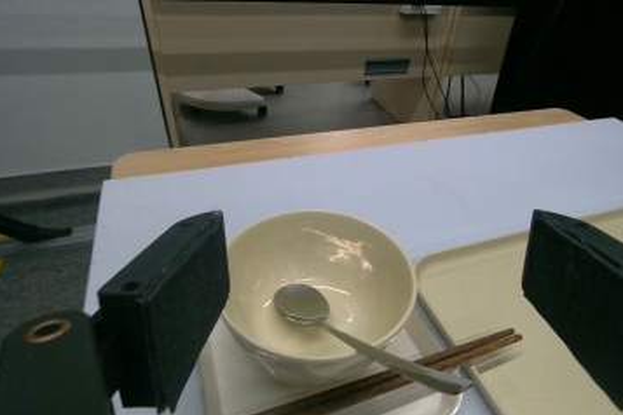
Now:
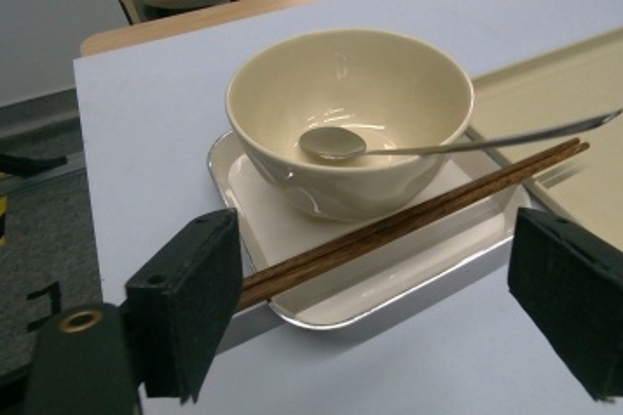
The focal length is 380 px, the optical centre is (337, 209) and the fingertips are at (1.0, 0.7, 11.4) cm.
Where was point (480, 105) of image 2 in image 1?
[438, 277]
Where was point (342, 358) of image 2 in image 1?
out of view
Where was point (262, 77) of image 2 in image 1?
[251, 244]
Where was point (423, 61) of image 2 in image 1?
[383, 248]
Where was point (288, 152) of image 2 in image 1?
[263, 307]
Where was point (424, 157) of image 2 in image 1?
[360, 353]
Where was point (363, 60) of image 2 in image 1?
[337, 236]
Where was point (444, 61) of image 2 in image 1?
[398, 254]
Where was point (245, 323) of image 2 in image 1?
out of view
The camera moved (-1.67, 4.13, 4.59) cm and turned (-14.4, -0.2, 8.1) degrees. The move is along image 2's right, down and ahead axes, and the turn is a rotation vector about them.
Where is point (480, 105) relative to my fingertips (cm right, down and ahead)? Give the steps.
Match in image 1: (438, 277)
Lens distortion: small
Corrected for the turn = (438, 277) rotated by (14.4, 0.2, -8.1) degrees = (440, 166)
Shift in y = 166 - 105 = 61 px
Pixels from centre = 166 - 209 = -43 px
Depth = (focal length * move down - pixels from centre * move ahead) / shift = (380 * 4.13 - (-43) * 4.59) / 61 = (1569.4 - (-197.37)) / 61 = 1766.77 / 61 = 29.0 cm
Right of the camera = (x - centre x) * depth / focal length = (480 - 337) * 29.0 / 380 = 10.9 cm
Down from the camera = (y - centre y) * depth / focal length = (105 - 209) * 29.0 / 380 = -7.9 cm
Offset = (right, down, depth) - fingertips = (10.9, -7.9, 29.0) - (1.0, 0.7, 11.4) = (9.9, -8.6, 17.6) cm
Between the fingers? no
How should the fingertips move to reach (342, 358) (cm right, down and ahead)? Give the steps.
Match in image 1: out of view, so can't triangulate
Depth by eye: about 17.1 cm
Right of the camera = (x - centre x) * depth / focal length = (342 - 337) * 17.1 / 380 = 0.2 cm
Down from the camera = (y - centre y) * depth / focal length = (358 - 209) * 17.1 / 380 = 6.7 cm
Offset = (right, down, depth) - fingertips = (0.2, 6.7, 17.1) - (1.0, 0.7, 11.4) = (-0.8, 6.0, 5.7) cm
Between the fingers? no
